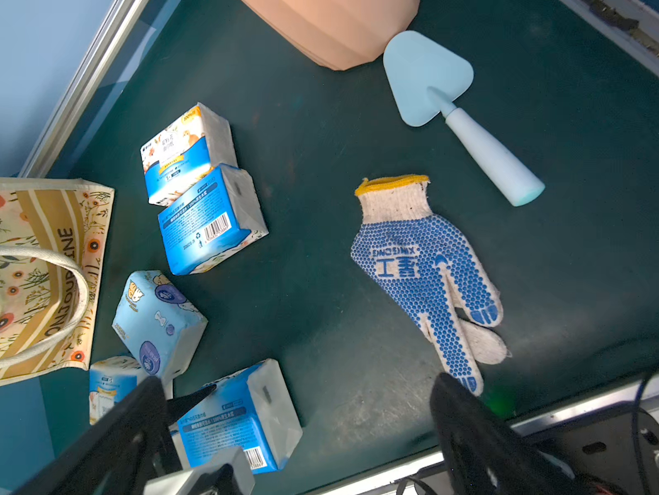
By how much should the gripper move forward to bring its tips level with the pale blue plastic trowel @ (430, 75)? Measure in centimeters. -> 26.6cm
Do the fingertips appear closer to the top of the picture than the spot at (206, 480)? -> yes
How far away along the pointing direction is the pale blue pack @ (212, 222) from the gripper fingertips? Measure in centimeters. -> 25.6cm
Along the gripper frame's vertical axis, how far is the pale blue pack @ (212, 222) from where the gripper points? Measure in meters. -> 0.052m down
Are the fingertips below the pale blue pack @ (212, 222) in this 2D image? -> yes
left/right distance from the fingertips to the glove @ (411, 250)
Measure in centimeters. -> 12.4cm right
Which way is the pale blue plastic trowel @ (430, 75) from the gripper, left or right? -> right
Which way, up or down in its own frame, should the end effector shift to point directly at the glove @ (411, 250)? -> down
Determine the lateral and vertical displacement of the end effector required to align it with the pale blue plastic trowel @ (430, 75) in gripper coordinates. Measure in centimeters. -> 14.2cm right and 9.9cm up
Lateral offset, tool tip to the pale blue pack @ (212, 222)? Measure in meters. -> 0.100m left
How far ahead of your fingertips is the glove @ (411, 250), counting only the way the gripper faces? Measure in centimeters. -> 19.4cm
